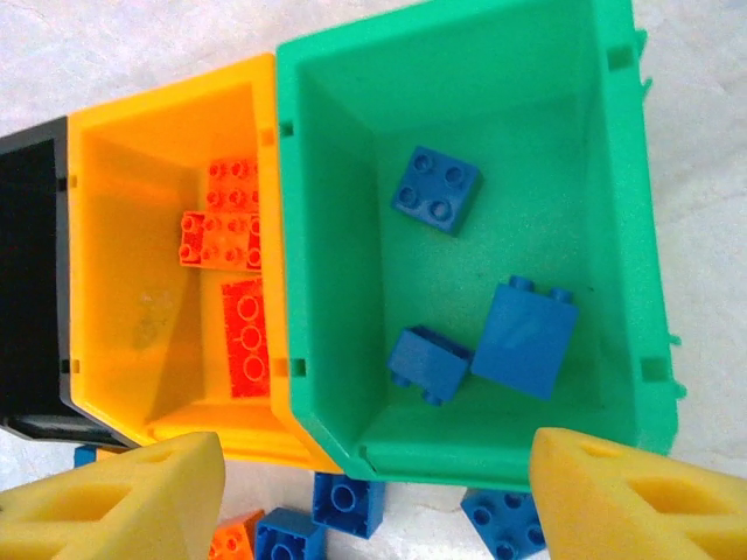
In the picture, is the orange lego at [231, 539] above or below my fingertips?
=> Below
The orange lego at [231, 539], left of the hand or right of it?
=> left
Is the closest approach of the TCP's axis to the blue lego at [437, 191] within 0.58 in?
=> No
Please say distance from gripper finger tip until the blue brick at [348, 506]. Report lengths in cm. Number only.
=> 15.1
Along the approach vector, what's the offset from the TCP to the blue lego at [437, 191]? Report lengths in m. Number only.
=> 0.136
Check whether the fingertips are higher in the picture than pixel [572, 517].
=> Yes
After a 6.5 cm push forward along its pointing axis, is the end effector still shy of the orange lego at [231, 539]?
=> Yes
